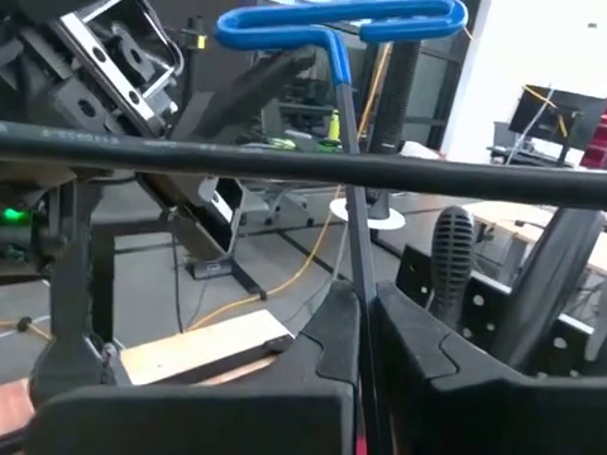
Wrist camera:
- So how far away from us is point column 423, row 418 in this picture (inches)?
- about 2.4 in
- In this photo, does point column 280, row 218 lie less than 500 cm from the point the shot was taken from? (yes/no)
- yes
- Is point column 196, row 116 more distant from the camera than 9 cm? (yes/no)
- yes
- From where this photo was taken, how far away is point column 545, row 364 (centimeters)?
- about 22.5 cm
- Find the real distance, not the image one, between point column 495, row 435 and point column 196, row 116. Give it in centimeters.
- about 19.1 cm
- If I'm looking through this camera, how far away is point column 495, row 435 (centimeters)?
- about 4.0 cm
